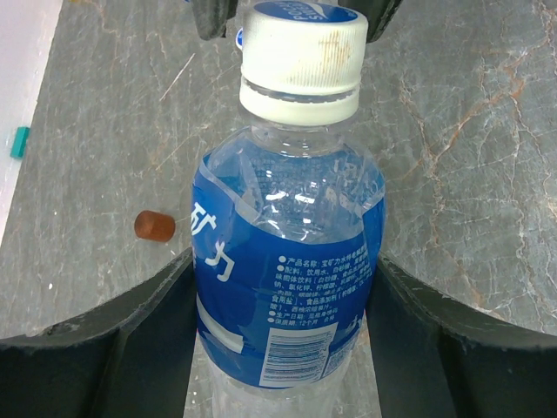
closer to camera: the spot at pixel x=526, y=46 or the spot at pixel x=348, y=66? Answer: spot at pixel x=348, y=66
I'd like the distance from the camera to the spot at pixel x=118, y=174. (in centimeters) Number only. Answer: 46.3
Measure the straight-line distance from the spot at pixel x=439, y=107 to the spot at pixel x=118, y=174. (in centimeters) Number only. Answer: 36.7
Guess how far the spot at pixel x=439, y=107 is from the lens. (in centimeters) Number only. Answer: 28.6
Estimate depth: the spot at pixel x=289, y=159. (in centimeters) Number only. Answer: 9.7
